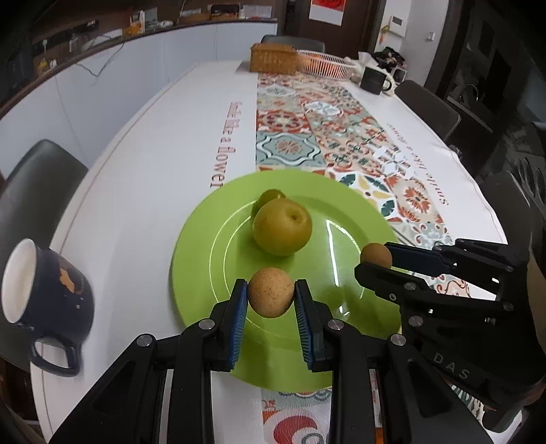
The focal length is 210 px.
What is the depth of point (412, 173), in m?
0.30
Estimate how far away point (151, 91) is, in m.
1.04
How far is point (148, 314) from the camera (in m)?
0.15
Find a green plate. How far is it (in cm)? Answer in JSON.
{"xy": [205, 259], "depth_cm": 17.3}
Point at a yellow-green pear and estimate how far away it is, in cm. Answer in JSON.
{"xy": [282, 226], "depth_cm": 15.7}
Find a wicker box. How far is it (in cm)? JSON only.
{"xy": [273, 58], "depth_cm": 51.5}
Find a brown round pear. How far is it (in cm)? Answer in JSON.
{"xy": [270, 296], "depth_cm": 10.6}
